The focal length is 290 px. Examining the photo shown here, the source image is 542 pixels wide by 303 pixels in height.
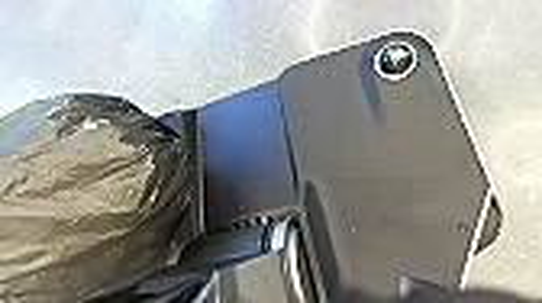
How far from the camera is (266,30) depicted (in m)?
0.785

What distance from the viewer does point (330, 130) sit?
1.417 ft

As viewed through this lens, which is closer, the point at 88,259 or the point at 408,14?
the point at 88,259

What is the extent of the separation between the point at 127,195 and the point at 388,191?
32.5 cm

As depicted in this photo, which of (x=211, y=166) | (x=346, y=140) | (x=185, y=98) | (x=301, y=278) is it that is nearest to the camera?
(x=301, y=278)

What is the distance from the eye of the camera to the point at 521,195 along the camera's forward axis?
570 millimetres

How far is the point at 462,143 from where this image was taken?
0.374 metres

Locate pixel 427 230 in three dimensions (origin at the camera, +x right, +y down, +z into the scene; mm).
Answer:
(200, 101, 369)

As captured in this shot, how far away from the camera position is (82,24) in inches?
40.03

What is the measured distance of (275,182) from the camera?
0.458 meters

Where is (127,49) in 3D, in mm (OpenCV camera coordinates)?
(-463, -331, 947)

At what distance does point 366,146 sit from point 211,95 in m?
0.558

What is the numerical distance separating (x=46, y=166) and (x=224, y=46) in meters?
0.645

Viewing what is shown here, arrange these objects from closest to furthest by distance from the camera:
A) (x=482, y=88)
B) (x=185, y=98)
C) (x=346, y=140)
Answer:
(x=346, y=140) → (x=482, y=88) → (x=185, y=98)

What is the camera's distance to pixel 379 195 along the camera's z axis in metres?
0.396

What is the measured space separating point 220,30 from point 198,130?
443 mm

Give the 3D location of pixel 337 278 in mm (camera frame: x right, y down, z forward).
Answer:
(87, 166, 377)

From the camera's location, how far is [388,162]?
400 millimetres

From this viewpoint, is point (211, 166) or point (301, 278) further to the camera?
point (211, 166)

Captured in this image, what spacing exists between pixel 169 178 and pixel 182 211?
51mm

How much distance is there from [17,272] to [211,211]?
0.262 m

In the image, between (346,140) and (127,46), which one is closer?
(346,140)

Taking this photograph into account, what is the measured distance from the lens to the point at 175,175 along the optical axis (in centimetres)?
36.5
